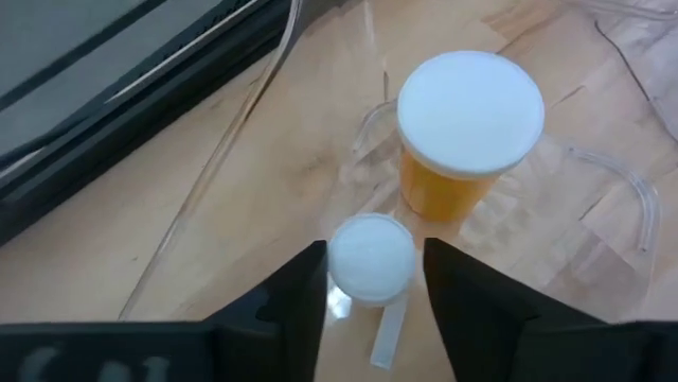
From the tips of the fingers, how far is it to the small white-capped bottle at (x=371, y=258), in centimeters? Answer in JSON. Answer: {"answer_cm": 0.4}
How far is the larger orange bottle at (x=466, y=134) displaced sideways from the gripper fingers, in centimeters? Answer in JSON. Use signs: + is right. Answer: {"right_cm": 3.0}
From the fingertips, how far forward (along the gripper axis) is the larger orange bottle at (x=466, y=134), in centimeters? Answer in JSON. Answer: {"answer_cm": 1.3}
